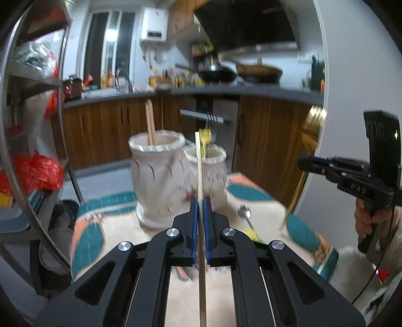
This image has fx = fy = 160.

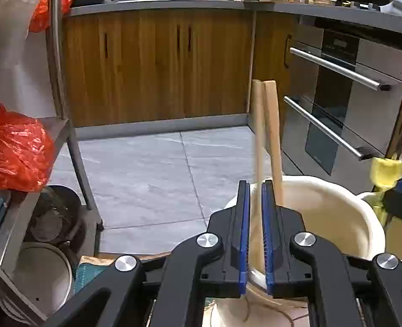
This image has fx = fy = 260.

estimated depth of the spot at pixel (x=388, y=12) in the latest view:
0.89 m
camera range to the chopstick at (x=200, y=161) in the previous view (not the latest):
0.16 m
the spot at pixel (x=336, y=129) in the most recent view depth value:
0.78 m
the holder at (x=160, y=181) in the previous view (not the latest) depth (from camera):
0.20 m
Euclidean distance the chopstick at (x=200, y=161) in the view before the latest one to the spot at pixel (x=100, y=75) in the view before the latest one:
2.22 m
